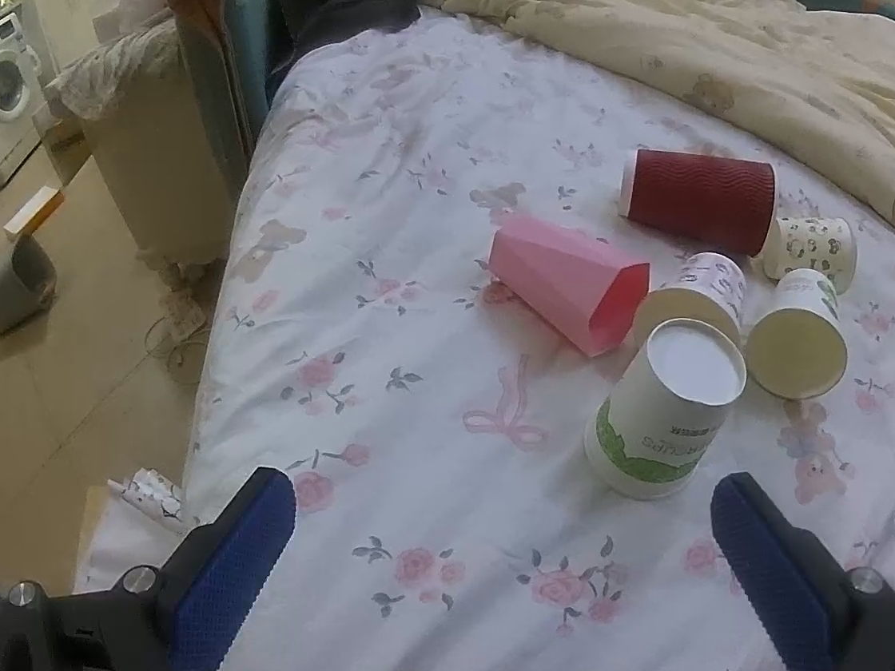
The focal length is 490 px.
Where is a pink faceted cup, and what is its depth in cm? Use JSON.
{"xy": [565, 287], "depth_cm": 28.6}
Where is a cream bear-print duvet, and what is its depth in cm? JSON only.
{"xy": [857, 84], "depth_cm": 57.3}
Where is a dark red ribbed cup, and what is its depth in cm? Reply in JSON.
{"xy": [699, 199], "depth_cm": 35.9}
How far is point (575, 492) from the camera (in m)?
0.25
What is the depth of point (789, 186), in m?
0.45
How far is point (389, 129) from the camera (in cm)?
46.8
